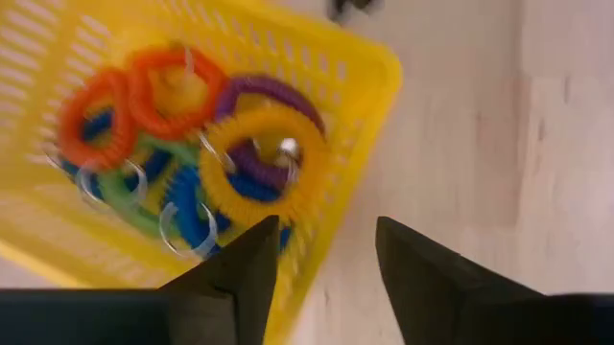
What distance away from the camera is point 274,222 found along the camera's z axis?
0.324ft

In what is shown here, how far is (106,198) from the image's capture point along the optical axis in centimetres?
14.9

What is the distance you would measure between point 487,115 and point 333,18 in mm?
89

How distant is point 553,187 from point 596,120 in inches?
1.43

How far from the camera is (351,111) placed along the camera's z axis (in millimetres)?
146

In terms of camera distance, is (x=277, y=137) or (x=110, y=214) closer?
(x=277, y=137)

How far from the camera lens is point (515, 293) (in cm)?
5.7

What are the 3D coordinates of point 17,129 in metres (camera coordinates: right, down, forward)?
(-0.146, -0.023, 0.156)

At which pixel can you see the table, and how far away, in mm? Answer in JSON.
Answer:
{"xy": [480, 193], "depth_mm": 147}

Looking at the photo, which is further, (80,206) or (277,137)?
(80,206)

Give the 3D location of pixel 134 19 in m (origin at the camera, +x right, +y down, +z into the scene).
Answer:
(-0.088, -0.081, 0.160)

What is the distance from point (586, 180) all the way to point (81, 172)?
0.235 meters

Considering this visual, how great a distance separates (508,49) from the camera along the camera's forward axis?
0.480 feet

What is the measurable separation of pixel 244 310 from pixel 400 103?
0.121m

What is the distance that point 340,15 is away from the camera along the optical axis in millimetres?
154

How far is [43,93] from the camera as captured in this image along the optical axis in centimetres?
16.0

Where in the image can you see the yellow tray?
[379, 71]

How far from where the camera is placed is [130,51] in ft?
0.524
